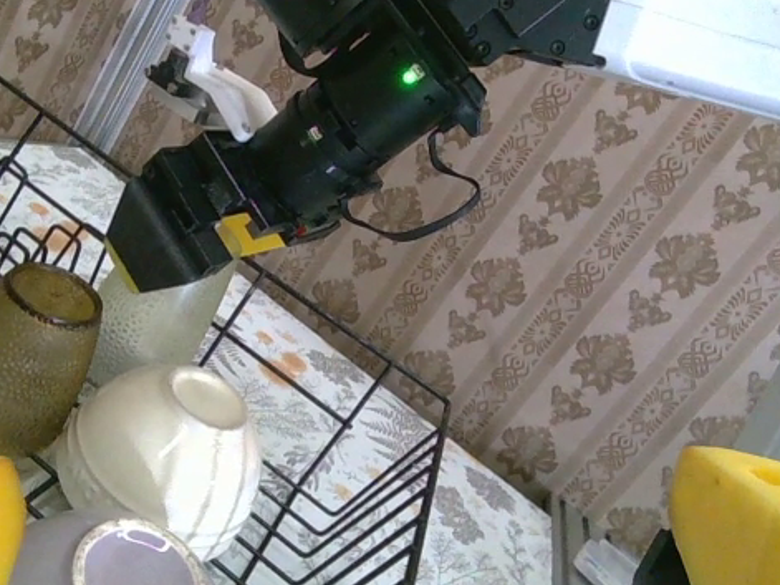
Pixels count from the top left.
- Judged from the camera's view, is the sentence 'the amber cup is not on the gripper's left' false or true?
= false
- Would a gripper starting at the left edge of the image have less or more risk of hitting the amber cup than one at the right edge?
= more
